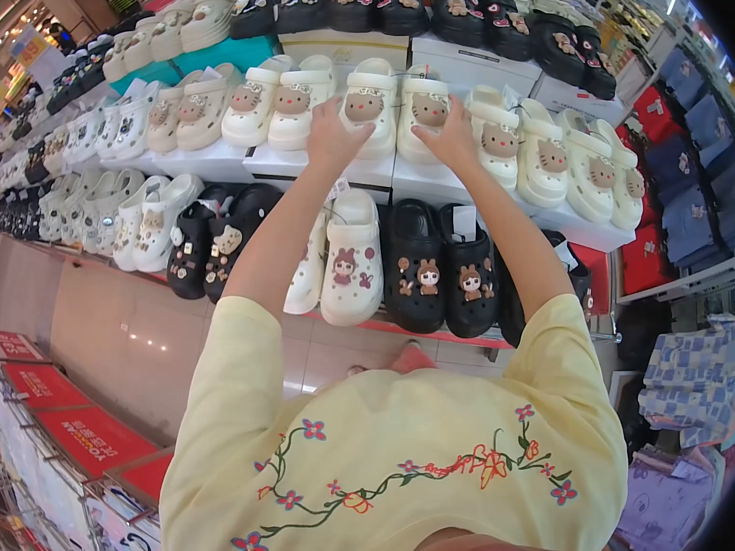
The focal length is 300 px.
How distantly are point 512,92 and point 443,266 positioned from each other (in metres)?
0.39

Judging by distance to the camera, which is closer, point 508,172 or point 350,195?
point 508,172

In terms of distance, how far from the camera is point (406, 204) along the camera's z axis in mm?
532

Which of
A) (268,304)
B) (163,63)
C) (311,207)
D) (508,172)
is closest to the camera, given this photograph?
(268,304)

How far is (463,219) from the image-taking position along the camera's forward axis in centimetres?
52.4

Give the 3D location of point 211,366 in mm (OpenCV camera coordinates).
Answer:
(-129, 78, 213)

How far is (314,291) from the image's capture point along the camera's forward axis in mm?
494

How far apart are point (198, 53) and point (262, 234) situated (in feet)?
2.04

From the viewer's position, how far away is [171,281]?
48.6 centimetres

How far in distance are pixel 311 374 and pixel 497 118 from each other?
1257mm

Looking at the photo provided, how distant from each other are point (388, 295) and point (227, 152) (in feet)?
1.47

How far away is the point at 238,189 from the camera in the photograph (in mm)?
566

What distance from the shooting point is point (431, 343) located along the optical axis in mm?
1347

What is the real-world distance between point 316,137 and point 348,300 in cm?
26.0

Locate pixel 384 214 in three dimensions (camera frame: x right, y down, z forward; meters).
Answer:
(0.038, -0.128, 0.615)

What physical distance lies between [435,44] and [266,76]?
35.0cm

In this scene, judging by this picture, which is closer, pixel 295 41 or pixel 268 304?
pixel 268 304

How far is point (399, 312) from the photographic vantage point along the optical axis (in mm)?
500

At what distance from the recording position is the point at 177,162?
551mm

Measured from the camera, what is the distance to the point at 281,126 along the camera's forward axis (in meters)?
0.46

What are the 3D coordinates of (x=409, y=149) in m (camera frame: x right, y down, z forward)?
(0.080, -0.221, 0.485)

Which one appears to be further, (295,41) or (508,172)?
(295,41)

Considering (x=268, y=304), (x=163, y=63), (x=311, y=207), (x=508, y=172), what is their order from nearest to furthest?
(x=268, y=304), (x=311, y=207), (x=508, y=172), (x=163, y=63)
